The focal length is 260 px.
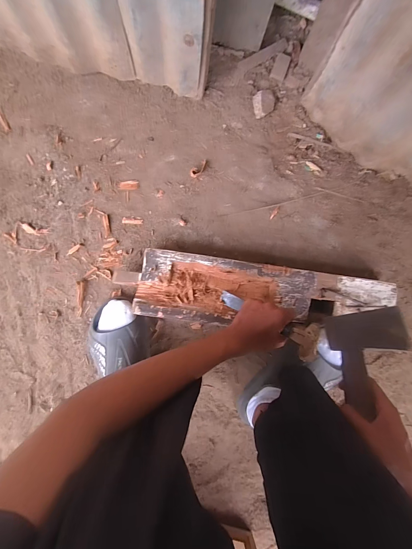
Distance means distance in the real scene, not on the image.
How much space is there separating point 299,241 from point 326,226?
0.072 meters

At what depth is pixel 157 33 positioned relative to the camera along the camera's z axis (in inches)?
17.07

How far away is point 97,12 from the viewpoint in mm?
403

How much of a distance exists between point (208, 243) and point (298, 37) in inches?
19.59

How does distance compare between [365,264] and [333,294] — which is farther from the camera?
[365,264]

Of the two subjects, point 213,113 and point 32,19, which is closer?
point 32,19

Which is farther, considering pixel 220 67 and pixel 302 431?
pixel 220 67

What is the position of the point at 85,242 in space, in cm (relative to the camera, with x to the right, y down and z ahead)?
(-26.1, -6.9, 56.8)

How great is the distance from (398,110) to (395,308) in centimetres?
35.4

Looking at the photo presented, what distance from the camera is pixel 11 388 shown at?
550mm

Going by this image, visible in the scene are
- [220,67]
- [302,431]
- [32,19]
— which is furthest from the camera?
[220,67]

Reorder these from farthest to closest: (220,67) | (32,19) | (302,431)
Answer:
(220,67) → (32,19) → (302,431)

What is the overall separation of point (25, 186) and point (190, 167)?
35.2 cm

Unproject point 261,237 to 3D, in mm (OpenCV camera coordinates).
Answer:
(125, -82, 585)

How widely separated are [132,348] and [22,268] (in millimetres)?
298

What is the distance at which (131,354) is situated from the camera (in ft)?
1.663

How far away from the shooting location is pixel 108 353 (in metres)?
0.519

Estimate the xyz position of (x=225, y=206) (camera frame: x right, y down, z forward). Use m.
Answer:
(0.044, -0.150, 0.583)

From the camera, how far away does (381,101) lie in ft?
1.539

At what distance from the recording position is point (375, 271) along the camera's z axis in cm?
61.4

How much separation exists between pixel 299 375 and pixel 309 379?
0.016m

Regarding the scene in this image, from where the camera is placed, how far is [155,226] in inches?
22.88

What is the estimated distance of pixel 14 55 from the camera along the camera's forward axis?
1.748 feet
